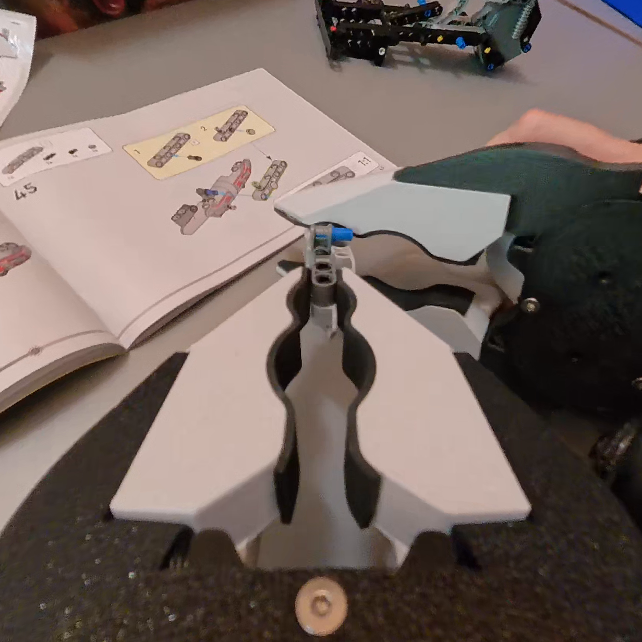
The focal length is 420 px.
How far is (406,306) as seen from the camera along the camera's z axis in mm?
172

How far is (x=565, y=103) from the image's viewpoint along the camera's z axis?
1.214ft

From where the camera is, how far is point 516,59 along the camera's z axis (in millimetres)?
397

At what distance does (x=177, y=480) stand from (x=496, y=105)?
380mm

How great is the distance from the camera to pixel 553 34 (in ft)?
1.48

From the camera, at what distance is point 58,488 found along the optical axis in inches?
2.66

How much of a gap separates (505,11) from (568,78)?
4.66 inches

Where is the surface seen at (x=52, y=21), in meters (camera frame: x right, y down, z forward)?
(-0.166, -0.186, 0.261)

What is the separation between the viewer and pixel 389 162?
27.0cm

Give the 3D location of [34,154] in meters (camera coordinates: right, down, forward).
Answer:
(-0.139, -0.081, 0.206)

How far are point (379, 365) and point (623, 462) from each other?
0.05 m

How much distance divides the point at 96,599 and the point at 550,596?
0.06 metres

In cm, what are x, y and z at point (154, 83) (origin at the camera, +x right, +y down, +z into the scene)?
(-10.3, -14.9, 26.3)

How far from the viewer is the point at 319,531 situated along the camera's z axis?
0.15 metres

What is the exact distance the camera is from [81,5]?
0.879 ft

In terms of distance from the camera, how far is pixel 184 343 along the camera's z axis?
17.9cm

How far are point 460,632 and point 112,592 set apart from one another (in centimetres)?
4.4
